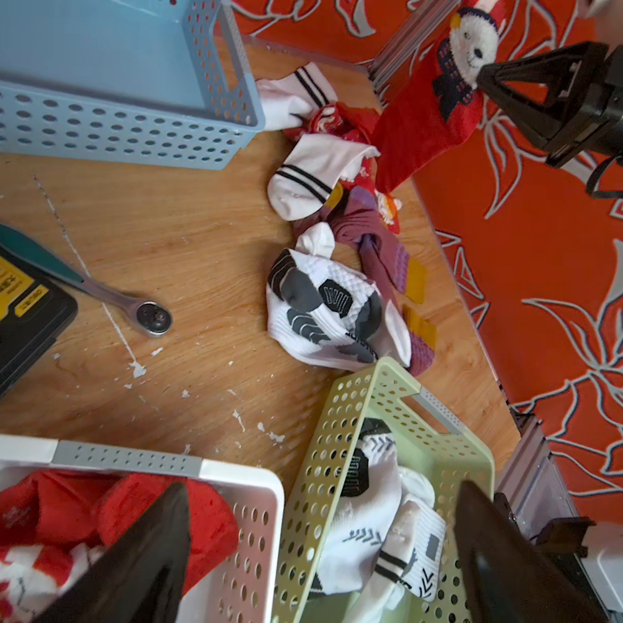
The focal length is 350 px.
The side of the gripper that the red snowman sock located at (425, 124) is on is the right.
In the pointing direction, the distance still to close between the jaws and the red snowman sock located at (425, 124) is 357 mm.
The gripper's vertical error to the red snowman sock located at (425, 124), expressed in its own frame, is 77 mm up.
